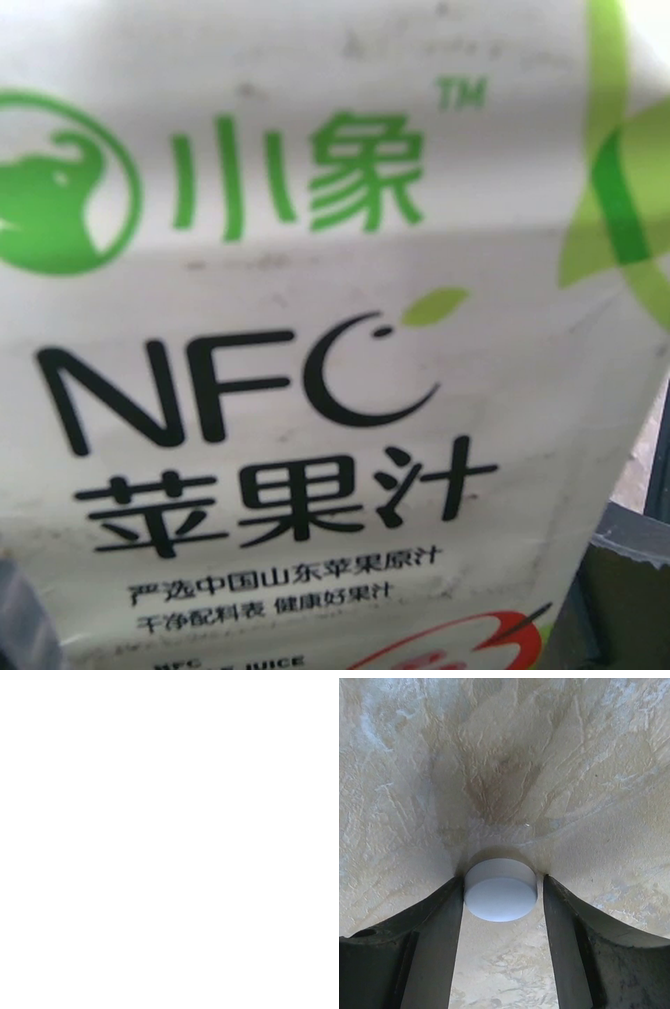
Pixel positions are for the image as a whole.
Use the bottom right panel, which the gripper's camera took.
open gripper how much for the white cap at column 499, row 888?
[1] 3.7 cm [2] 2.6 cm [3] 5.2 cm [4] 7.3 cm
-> [1]
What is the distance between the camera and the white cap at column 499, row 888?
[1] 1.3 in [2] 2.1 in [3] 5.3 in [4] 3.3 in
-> [3]
